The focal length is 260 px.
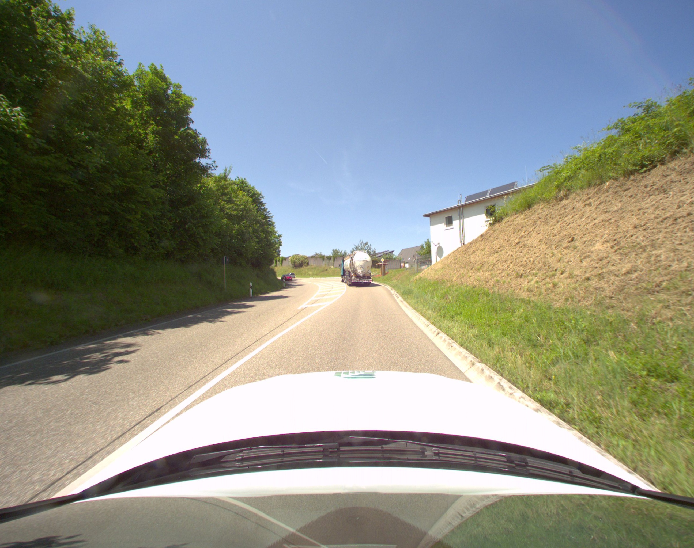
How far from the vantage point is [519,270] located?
745 cm

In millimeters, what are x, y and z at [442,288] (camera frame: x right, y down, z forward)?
(4001, 677, 11494)

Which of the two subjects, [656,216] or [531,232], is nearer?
[656,216]

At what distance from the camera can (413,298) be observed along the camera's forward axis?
40.3 feet

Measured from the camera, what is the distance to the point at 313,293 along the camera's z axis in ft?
70.0

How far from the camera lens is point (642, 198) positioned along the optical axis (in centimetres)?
573

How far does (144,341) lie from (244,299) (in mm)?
11768

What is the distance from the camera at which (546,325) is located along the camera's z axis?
14.9 feet

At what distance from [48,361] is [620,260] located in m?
10.8

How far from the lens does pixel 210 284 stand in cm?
1638

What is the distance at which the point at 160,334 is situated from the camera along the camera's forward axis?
6.91 metres

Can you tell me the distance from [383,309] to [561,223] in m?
6.69

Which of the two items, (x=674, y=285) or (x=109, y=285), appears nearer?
(x=674, y=285)

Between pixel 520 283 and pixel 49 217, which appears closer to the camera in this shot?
pixel 520 283

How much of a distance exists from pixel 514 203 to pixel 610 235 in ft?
23.1

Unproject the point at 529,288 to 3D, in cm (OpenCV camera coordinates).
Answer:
(425, 39, 622)

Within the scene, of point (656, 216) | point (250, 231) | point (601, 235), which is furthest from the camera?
point (250, 231)

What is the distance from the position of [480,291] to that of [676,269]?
14.8ft

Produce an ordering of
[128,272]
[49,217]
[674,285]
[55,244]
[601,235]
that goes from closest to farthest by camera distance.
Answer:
[674,285] < [601,235] < [49,217] < [55,244] < [128,272]

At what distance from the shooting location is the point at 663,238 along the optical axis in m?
4.46

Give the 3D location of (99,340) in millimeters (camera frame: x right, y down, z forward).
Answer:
(-6165, 1641, 6332)

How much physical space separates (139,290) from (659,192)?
1622 centimetres

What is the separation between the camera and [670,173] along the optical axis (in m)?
5.66
